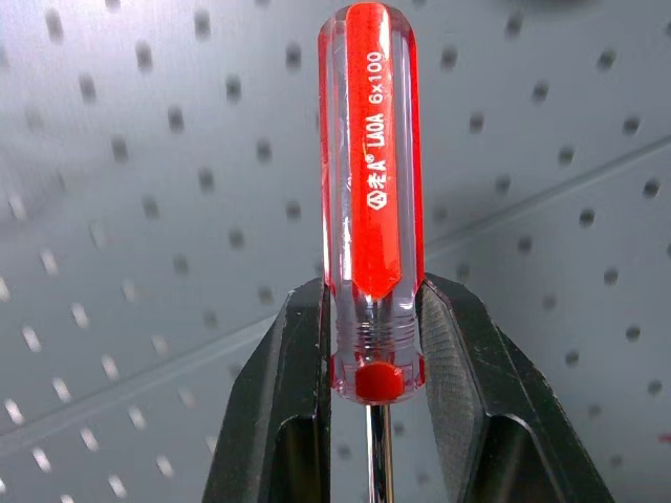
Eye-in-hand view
Q1. Quick one: depth of the slim screwdriver at (371, 158)? Round it.
A1. 9 centimetres.

Q2. What depth does the camera see the spot at pixel (386, 347) at? Round it.
A2. 9 centimetres.

Q3. Distance of the spot at pixel (596, 239) from the lens? Round it.
A3. 18 centimetres.

Q4. What distance separates the spot at pixel (458, 461) from the camera? Round it.
A4. 7 centimetres.

Q5. Is the spot at pixel (495, 387) less than 10 centimetres from the camera? Answer yes or no.
A5. Yes.

